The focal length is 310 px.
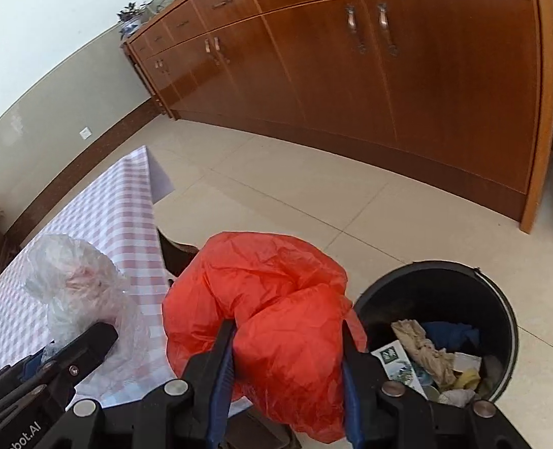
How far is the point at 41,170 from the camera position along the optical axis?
2.115 meters

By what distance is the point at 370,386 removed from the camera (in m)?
0.076

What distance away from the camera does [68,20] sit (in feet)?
5.724

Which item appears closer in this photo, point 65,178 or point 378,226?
point 378,226

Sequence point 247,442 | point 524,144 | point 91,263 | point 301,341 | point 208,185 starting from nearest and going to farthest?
point 301,341, point 91,263, point 247,442, point 524,144, point 208,185

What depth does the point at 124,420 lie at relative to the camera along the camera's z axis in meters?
0.063

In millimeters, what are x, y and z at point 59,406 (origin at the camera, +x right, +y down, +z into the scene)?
(-78, 63, 77)

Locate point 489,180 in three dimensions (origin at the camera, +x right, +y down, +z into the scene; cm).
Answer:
(52.2, -11.9, 63.5)

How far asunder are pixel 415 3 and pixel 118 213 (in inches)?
26.17

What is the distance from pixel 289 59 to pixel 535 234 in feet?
2.840

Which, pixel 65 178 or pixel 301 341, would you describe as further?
pixel 65 178

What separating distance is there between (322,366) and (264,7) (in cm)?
97.9

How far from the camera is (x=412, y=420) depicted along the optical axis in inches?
2.33

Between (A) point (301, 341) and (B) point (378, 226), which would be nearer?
(A) point (301, 341)

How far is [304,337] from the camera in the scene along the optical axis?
9.6 cm

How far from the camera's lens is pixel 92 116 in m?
2.251

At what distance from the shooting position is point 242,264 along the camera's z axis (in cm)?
11.9

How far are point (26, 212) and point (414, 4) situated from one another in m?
3.015

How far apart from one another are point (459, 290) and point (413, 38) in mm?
517

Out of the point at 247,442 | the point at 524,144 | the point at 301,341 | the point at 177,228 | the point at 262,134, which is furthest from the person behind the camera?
the point at 262,134

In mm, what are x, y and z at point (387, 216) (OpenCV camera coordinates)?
(305, -24, 820)

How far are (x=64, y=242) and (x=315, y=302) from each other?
0.132 meters

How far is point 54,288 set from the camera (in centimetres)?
12.8
